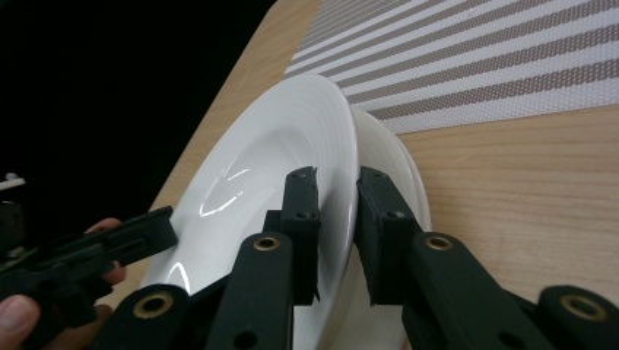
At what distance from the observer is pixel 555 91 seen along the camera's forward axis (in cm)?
15.2

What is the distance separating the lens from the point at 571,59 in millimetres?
155

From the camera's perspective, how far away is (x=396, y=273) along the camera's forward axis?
0.07 metres

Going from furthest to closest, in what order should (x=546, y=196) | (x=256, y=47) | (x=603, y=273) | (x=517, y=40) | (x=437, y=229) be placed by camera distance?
(x=256, y=47) → (x=517, y=40) → (x=437, y=229) → (x=546, y=196) → (x=603, y=273)

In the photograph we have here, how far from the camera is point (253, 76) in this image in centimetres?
47.2

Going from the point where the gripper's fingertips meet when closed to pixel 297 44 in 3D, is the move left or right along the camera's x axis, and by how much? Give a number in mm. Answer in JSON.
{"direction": "left", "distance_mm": 24}

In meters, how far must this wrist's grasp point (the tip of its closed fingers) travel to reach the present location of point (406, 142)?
0.11

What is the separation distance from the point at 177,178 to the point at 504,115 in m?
0.43

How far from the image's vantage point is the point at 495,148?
0.521 ft

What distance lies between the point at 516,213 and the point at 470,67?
0.10m

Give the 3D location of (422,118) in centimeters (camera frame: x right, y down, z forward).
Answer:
(7.2, -3.5, 20.1)

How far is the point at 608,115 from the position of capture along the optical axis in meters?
0.13

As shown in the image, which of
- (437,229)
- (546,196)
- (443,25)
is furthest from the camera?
(443,25)

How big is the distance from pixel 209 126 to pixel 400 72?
1.104ft

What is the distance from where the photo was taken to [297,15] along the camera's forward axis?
18.93 inches

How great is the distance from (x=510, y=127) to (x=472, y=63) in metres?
0.06

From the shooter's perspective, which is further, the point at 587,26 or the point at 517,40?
the point at 517,40

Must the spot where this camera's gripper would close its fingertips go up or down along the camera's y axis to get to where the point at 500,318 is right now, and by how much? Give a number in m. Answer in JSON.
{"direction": "down", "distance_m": 0.016}

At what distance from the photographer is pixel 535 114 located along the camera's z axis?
0.503 ft

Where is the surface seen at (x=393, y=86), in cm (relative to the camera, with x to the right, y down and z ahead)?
(6.3, -6.6, 23.7)

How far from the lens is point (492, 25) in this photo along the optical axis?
0.662 ft

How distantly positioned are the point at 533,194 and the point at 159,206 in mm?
450

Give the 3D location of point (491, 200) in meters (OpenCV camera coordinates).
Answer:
(0.085, 0.012, 0.147)

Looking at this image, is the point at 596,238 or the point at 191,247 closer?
the point at 596,238

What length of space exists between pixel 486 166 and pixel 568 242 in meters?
0.05

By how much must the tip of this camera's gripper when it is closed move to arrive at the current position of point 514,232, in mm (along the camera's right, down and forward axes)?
(78, 18, 21)
